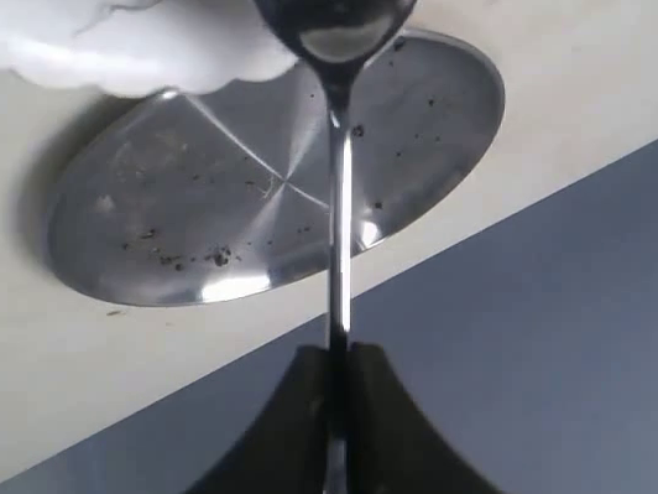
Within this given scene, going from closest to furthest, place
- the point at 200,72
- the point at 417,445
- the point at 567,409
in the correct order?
1. the point at 417,445
2. the point at 200,72
3. the point at 567,409

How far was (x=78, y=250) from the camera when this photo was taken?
32.2 cm

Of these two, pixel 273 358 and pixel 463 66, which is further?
pixel 273 358

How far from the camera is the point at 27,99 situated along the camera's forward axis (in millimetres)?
227

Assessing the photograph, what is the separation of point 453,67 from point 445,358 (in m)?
0.45

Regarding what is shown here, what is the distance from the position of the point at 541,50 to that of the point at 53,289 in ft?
1.02

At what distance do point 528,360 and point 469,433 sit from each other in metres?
0.10

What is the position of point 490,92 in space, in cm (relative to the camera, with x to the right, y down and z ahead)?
(8.6, -8.2, 32.1)

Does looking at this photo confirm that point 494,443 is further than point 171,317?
Yes

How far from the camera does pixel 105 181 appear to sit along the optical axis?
285 mm

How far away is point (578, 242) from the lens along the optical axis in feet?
2.28

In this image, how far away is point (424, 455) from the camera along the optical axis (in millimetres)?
79

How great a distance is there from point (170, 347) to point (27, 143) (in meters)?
0.33

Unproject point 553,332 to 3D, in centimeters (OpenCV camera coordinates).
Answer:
(24.7, 9.4, 67.2)

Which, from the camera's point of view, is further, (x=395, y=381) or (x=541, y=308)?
(x=541, y=308)

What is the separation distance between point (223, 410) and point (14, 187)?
1.796 ft

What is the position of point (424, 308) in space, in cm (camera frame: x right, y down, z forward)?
(11.1, 7.2, 70.6)

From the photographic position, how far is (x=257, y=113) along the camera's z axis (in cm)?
28.6

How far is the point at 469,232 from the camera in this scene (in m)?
0.57

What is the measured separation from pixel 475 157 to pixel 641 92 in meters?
0.15

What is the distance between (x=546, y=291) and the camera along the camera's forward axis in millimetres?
686

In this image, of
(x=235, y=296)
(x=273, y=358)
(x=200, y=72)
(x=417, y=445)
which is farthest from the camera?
(x=273, y=358)

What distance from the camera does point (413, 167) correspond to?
1.312 feet
